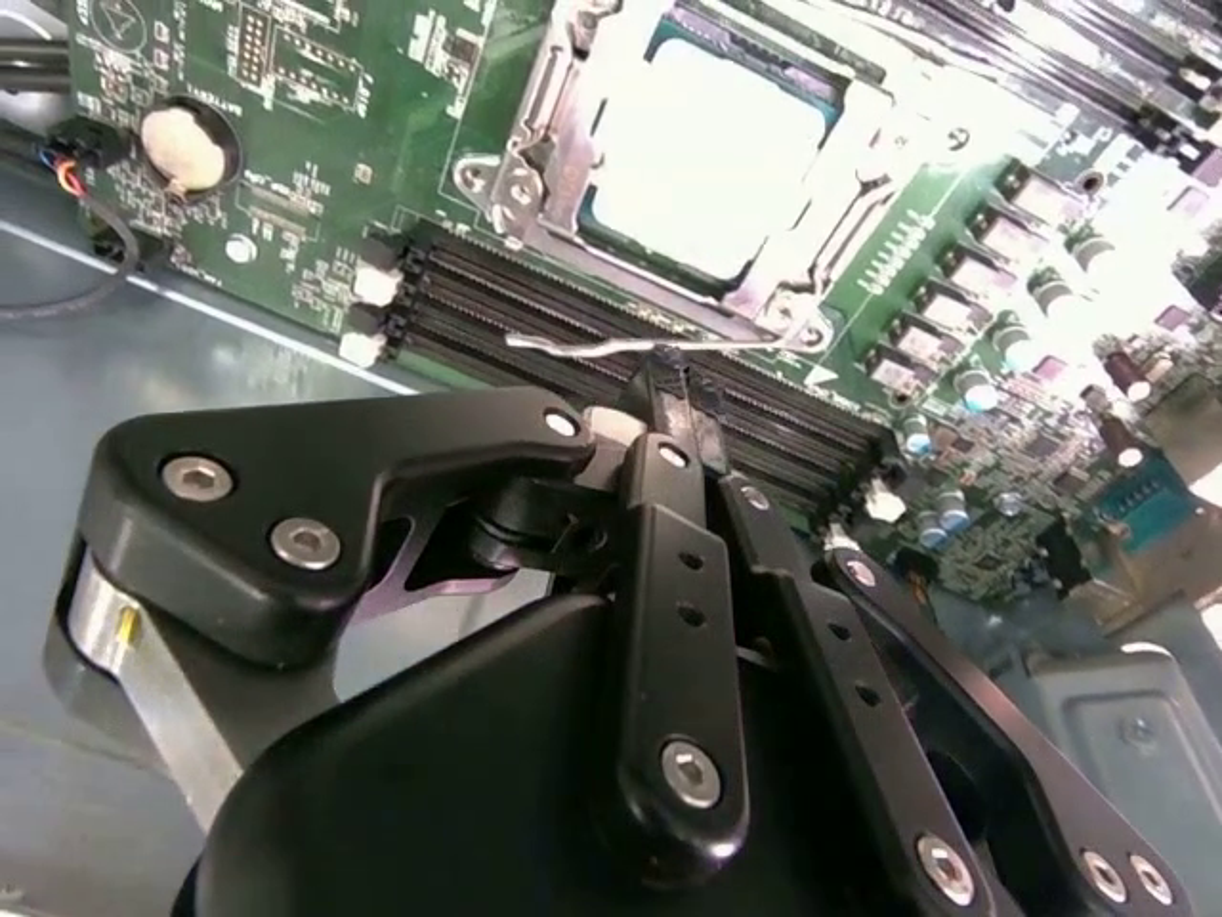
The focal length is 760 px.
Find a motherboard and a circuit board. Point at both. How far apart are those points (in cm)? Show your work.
Motherboard: at (923, 218), depth ~ 17.4 cm
Circuit board: at (354, 100), depth ~ 17.3 cm
Gap across the image ~ 13.4 cm
Depth gap = 17.4 - 17.3 = 0.1 cm
Straight-line distance = sqrt(gap across the image**2 + depth gap**2) = sqrt(13.4**2 + 0.1**2) = 13.4 cm
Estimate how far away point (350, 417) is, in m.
0.090
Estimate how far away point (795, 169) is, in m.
0.164
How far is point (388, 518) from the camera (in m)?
0.089
